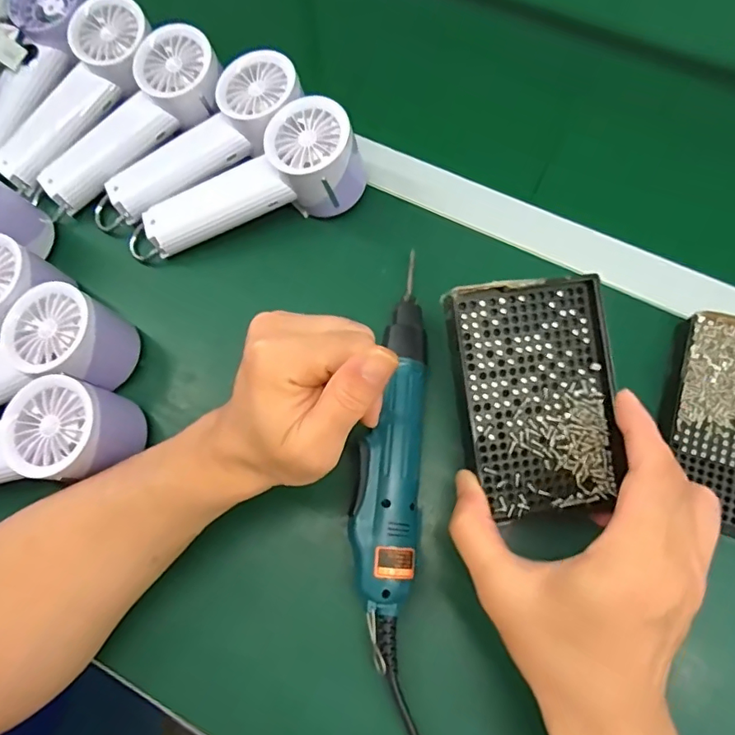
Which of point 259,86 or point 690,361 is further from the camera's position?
point 259,86

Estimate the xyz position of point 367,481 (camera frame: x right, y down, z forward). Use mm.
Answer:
(0, 72, 337)

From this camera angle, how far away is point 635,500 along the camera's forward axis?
0.804ft

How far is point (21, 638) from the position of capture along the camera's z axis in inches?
11.00

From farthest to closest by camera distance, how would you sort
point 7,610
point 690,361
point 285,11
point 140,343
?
point 285,11, point 140,343, point 690,361, point 7,610

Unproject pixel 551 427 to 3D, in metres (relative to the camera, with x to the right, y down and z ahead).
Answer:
(0.108, 0.035, 0.311)

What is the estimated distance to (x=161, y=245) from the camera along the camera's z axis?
410mm

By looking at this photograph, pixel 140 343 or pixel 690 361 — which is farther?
pixel 140 343

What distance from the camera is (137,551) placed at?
11.52 inches

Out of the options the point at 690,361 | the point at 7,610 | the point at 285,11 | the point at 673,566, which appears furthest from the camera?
the point at 285,11

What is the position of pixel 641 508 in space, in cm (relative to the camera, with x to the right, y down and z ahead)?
(12.4, 6.4, 24.2)

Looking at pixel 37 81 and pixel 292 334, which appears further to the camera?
pixel 37 81

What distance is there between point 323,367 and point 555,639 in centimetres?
16.7

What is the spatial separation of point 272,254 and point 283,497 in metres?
0.21

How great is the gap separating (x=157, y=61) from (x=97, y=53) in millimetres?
54

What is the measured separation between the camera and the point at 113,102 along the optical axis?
44.3 centimetres

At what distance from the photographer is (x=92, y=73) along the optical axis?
442 millimetres

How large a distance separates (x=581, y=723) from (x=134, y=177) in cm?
46.0

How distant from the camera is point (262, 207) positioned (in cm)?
40.6

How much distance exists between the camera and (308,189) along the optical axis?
393 mm

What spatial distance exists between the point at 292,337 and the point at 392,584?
0.17 m

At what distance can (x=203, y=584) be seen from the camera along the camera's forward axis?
343 millimetres

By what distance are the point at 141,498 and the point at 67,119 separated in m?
0.34
